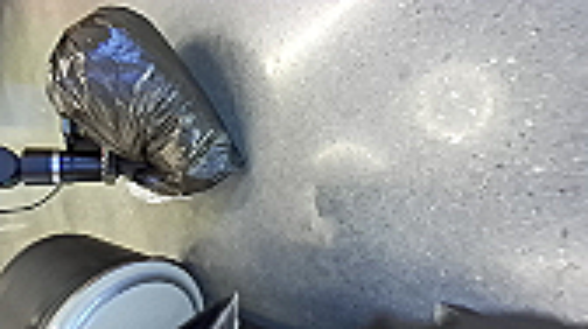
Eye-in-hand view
What would the black trash bag @ (124, 89) measure tip to tip?
=> 0.293 m.
how far away is the black trash bag @ (124, 89) from the camera in this shot
=> 0.448 m.
Tell me if the black trash bag @ (124, 89) is wider than 0.11 m. True or false?
=> True.
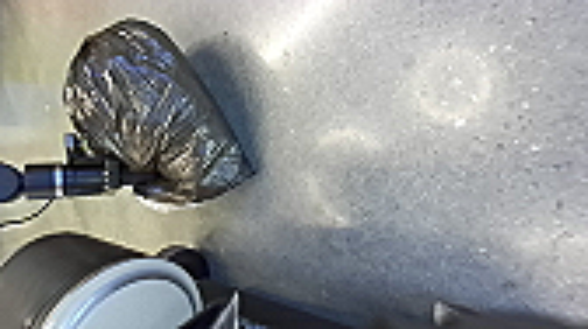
how far away is the black trash bag @ (148, 120) from the camera in this shot
=> 0.477 m.
